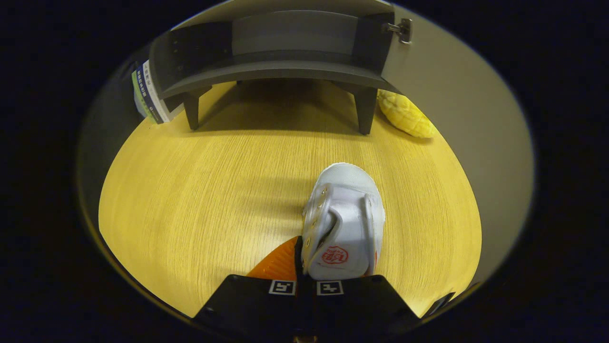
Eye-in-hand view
What's the camera depth reading for the yellow pineapple-shaped soft toy? In metres, please. It may not be in the frame, in which case answer "not visible".
=> About 0.239m
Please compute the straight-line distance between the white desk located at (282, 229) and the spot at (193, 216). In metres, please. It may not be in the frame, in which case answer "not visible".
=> not visible
Of the two, the spot at (421, 270) and the wooden table located at (190, 190), which one is farther back? It may not be in the frame, in which case answer "not visible".
=> The wooden table located at (190, 190)
